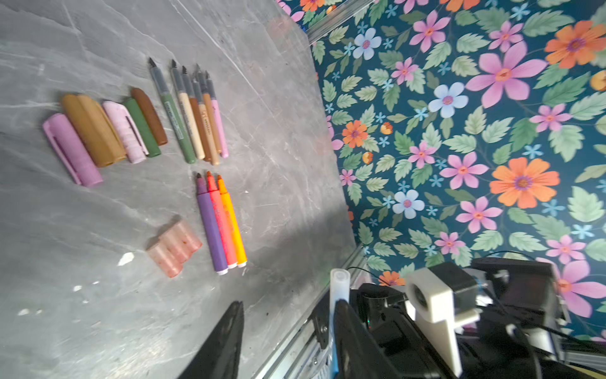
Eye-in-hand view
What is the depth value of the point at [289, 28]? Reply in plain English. Along the camera's viewing axis, the point at [289, 28] is 63.0 cm out.
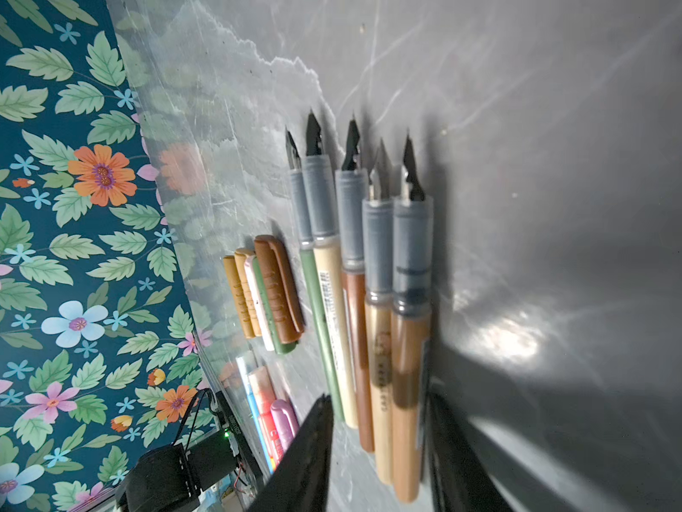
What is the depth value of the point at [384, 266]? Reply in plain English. Along the camera's viewing axis, the point at [384, 266] is 8.6 cm out.
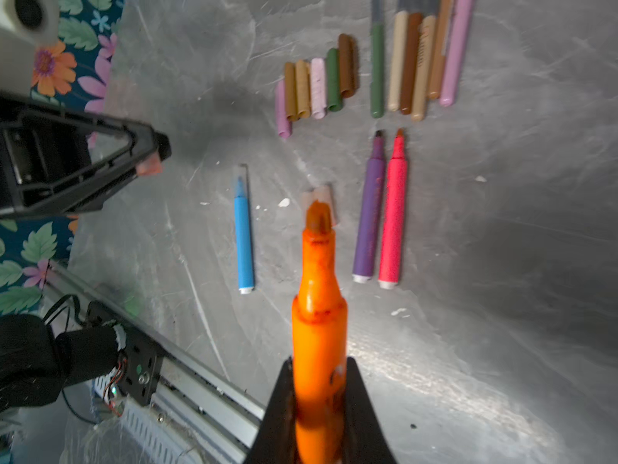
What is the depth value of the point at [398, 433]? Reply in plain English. Along the camera's viewing axis, the point at [398, 433] is 20.3 cm out.
